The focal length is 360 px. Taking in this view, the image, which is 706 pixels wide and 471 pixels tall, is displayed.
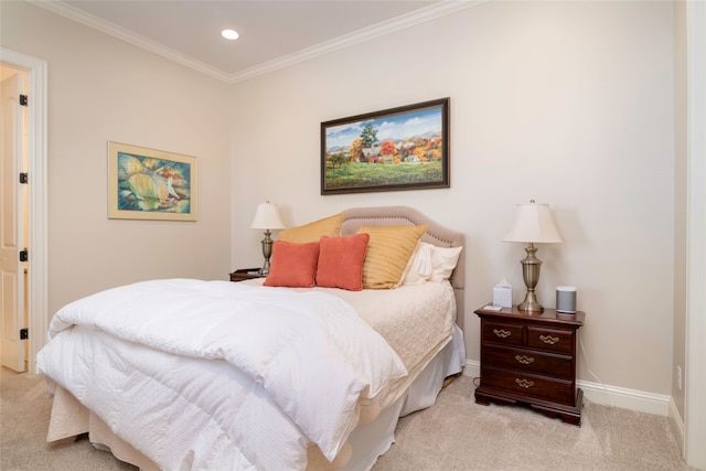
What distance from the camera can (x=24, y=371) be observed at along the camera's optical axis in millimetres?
2869

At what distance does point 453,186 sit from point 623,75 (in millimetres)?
1270

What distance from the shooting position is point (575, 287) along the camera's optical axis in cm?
240

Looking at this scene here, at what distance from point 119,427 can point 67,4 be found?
3269 millimetres

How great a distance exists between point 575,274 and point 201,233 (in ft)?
11.7

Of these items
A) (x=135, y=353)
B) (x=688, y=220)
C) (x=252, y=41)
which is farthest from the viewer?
(x=252, y=41)

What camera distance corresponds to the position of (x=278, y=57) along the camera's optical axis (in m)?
3.84

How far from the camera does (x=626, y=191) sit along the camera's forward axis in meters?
2.31

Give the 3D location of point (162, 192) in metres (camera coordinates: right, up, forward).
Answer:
(-1.92, 0.43, 3.67)

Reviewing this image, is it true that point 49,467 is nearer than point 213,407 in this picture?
No

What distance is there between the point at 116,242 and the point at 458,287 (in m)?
3.04

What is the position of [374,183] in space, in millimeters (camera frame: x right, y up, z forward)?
(195, 471, 3303)

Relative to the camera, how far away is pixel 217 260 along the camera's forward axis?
421 centimetres

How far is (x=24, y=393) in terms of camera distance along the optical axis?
8.10 ft

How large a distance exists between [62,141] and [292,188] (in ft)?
6.44

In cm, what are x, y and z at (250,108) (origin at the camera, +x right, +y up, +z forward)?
(-117, 145, 416)

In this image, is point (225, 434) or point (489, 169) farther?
point (489, 169)

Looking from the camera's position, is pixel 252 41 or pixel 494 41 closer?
pixel 494 41

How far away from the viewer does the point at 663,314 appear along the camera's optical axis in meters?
2.22

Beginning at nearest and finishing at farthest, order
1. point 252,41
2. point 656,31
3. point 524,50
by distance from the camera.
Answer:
point 656,31, point 524,50, point 252,41

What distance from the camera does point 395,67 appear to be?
3.21m

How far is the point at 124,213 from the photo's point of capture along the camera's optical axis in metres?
3.35

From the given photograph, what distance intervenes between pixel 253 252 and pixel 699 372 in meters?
3.76
